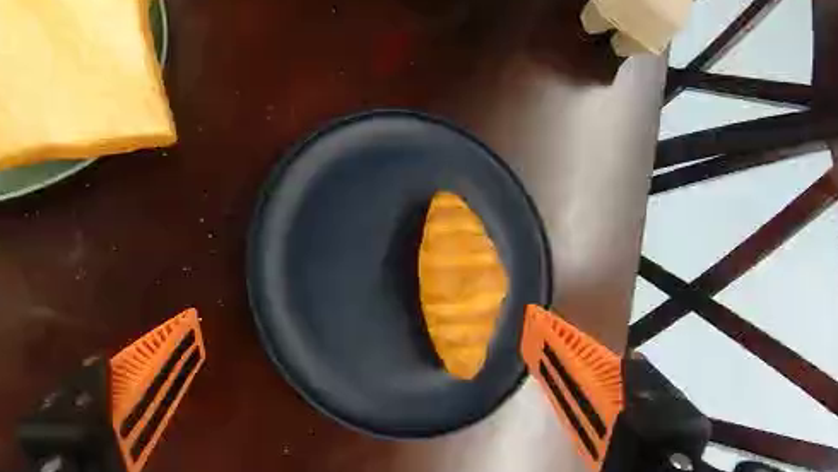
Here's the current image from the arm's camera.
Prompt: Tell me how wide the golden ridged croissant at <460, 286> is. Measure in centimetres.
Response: About 6.6 cm

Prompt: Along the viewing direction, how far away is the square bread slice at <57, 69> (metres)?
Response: About 0.247 m

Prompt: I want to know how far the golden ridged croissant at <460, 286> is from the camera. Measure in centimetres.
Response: About 30.1 cm

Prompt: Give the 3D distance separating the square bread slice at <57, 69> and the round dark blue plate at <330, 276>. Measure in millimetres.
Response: About 220 mm

